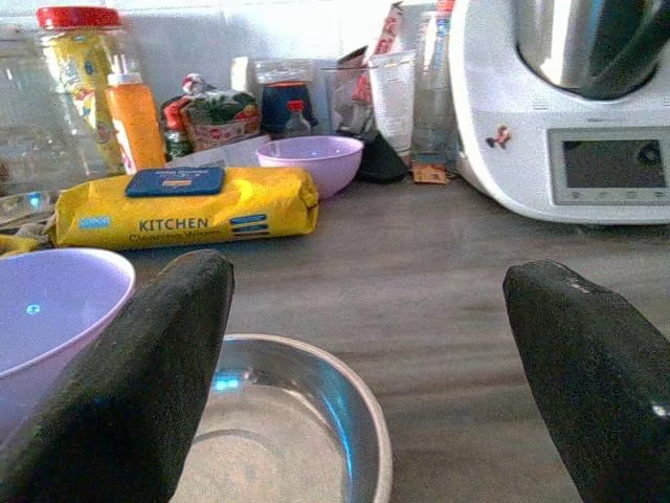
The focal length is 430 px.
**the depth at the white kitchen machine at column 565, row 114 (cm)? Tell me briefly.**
About 42.4 cm.

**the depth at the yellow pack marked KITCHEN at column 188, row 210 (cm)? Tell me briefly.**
About 38.9 cm.

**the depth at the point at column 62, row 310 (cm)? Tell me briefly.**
About 26.4 cm.

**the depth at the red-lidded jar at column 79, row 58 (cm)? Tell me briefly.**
About 59.6 cm.

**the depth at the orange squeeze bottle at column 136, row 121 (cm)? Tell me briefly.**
About 51.1 cm.

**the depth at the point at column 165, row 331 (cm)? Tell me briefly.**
About 6.5 cm.

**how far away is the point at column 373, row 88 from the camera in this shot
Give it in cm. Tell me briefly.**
59.4 cm.

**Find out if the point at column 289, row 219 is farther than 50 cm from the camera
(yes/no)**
No.

